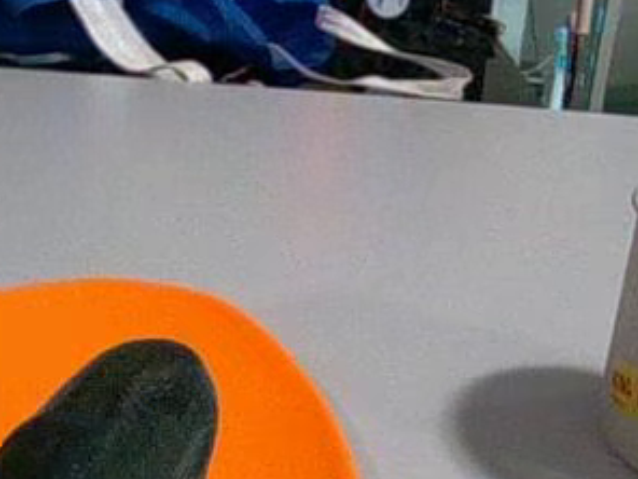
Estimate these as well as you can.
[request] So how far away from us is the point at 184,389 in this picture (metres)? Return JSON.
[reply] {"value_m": 0.094}
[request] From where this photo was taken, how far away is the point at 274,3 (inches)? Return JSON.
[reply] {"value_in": 33.3}
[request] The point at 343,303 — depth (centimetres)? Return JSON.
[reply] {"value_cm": 35.2}
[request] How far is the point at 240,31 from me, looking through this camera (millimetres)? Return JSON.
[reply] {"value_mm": 809}
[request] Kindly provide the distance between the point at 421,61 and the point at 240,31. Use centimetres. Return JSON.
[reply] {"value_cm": 16.2}
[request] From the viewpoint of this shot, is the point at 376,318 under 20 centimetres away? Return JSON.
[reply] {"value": false}
